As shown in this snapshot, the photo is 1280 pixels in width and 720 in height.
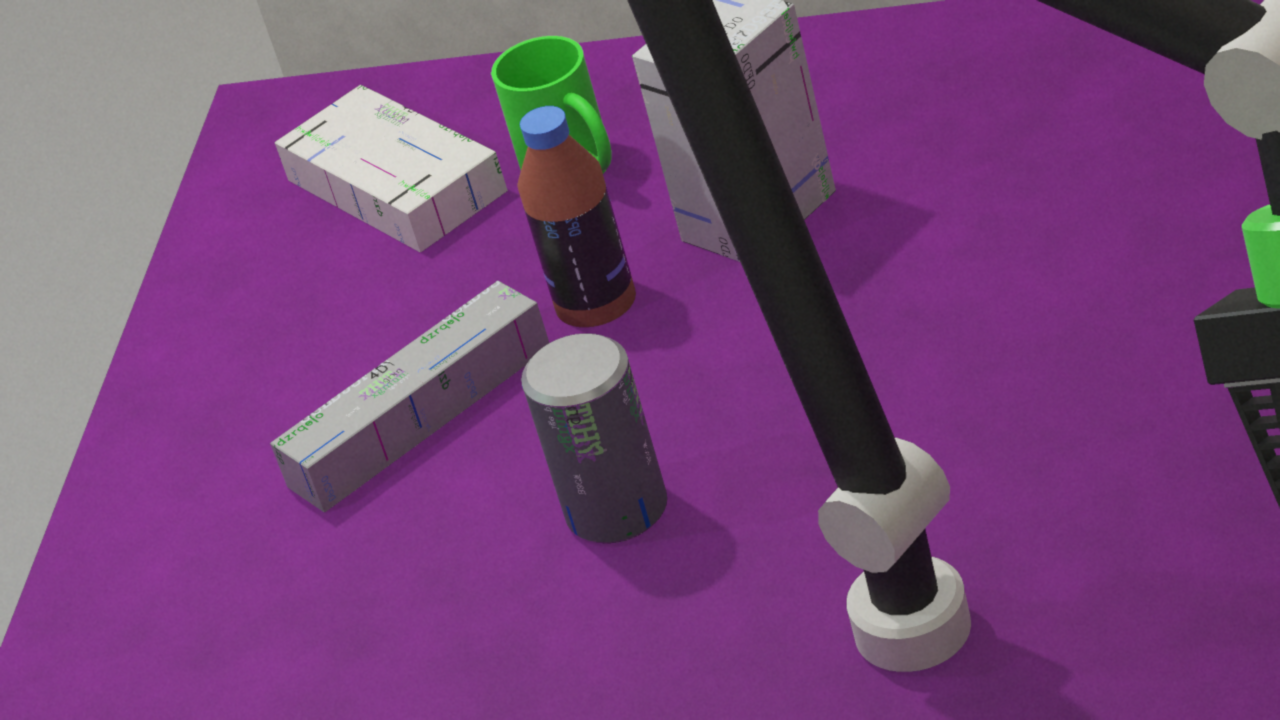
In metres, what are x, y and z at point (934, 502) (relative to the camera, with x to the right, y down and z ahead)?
(0.165, 0.080, 1.701)

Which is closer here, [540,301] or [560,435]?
[560,435]

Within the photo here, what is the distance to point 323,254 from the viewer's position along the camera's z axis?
2.20m

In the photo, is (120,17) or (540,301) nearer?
(540,301)

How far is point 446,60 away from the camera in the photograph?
2364 mm

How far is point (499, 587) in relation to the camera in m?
1.88

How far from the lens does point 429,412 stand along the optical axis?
78.90 inches

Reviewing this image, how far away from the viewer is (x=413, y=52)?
8.399ft

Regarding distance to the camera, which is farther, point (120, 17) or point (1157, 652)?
point (120, 17)

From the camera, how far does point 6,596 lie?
307.7cm

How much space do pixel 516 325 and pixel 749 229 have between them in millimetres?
456

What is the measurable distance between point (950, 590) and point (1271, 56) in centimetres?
45.3

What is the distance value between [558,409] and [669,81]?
0.32m

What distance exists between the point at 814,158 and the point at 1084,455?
34.0 cm

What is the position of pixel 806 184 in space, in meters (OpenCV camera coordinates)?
(0.115, -0.121, 2.093)

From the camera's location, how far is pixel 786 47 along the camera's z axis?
2.03m

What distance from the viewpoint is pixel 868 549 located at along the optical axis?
1.70m
